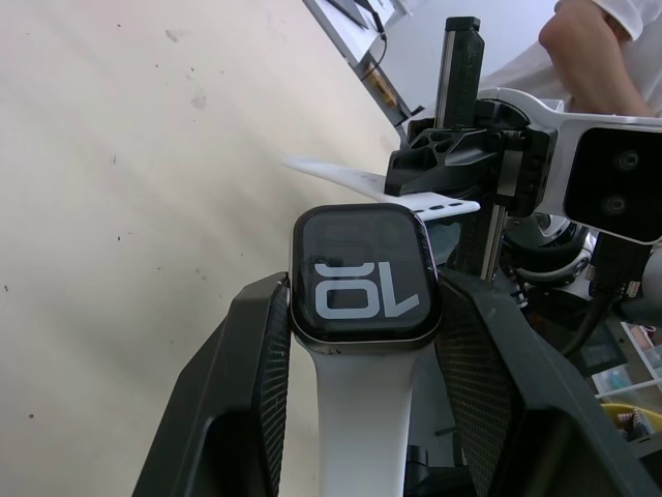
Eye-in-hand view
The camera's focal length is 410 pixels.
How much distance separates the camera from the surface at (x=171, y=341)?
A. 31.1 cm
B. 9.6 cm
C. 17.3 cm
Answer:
C
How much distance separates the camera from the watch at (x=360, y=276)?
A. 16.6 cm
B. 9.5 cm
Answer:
B
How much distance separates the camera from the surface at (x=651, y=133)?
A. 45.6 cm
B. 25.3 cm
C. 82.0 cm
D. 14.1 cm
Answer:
D
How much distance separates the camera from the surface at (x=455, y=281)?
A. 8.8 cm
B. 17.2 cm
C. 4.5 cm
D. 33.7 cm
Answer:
A
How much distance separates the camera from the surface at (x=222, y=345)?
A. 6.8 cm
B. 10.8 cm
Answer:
A
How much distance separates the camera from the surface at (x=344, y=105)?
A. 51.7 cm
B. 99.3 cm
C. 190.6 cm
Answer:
A
